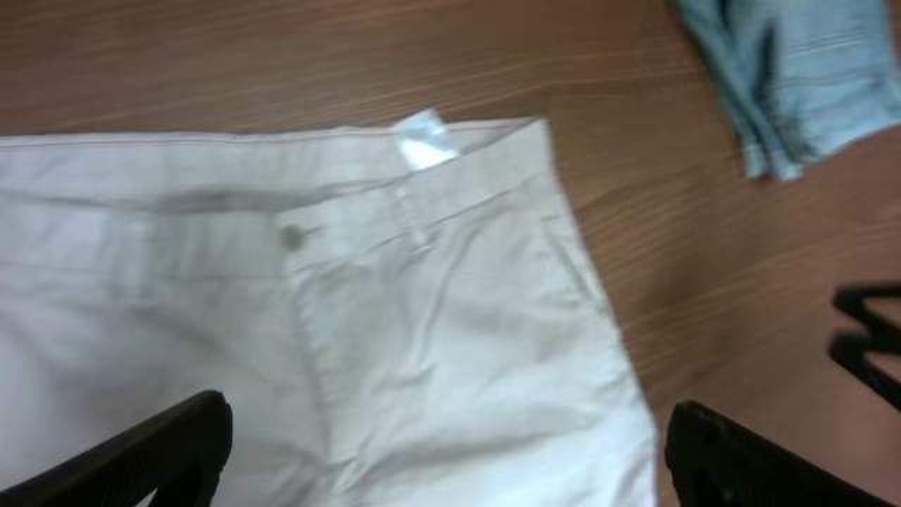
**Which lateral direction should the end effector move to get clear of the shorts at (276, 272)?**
right

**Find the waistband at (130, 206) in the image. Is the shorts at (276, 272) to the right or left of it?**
right

